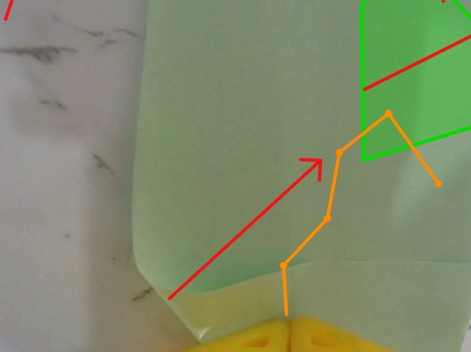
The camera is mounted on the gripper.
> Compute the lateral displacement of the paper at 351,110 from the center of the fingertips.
Right by 1.2cm.
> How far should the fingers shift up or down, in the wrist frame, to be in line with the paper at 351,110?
Up by 4.8cm.
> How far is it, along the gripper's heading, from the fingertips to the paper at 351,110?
1.4cm.
